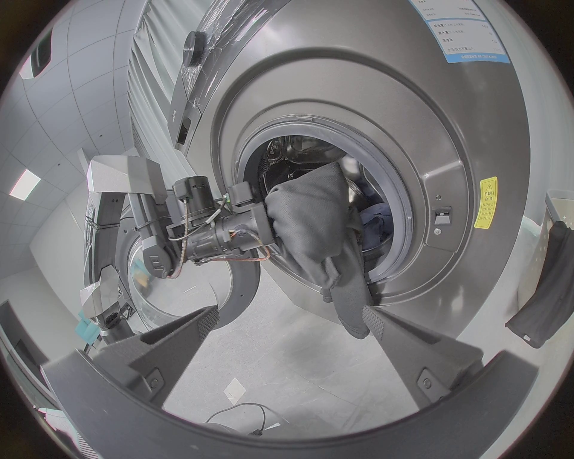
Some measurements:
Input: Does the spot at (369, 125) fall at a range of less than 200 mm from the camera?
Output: yes
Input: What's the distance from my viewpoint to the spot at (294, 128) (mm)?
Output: About 156 mm from the camera.
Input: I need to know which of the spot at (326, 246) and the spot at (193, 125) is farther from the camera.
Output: My answer is the spot at (193, 125).
